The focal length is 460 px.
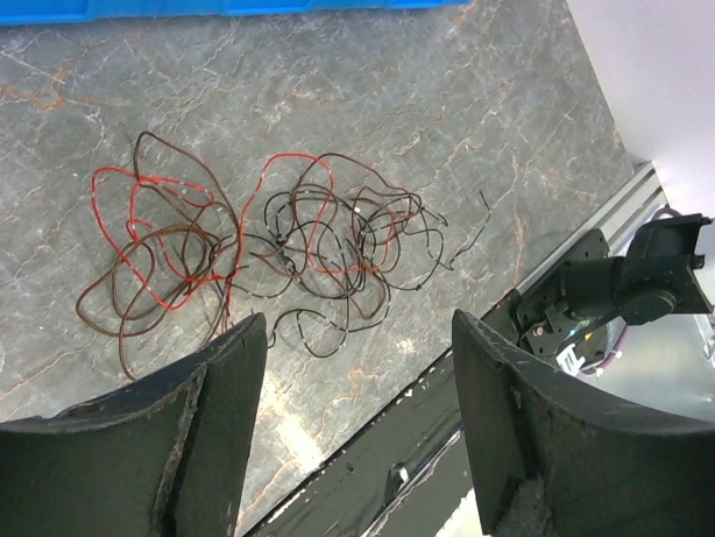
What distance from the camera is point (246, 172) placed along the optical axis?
0.332m

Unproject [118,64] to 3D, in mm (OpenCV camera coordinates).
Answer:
(-155, -132, 295)

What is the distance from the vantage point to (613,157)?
24.11 inches

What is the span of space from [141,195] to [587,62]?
0.599 metres

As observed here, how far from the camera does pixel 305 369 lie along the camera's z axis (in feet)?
1.109

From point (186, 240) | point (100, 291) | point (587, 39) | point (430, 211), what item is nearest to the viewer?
point (100, 291)

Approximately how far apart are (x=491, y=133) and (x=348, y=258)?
23.3 centimetres

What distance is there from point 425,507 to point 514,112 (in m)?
0.414

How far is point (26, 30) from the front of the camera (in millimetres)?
270

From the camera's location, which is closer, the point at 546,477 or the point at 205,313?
the point at 546,477

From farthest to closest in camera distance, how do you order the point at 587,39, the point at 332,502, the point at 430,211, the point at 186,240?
1. the point at 587,39
2. the point at 430,211
3. the point at 332,502
4. the point at 186,240

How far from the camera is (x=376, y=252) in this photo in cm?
38.5

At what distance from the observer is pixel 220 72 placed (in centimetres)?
33.1

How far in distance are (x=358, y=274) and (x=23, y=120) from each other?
0.785ft

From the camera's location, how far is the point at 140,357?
28.2cm

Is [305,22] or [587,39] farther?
[587,39]

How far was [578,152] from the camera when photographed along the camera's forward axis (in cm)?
56.8

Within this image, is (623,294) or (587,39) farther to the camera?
(587,39)

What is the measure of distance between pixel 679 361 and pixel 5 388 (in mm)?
759

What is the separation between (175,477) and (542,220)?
50.3 cm

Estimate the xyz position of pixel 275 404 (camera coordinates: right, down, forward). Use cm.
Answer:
(-5.8, 9.6, 32.3)

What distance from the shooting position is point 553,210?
0.525 metres

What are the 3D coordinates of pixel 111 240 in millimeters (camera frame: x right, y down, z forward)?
(-151, -17, 280)
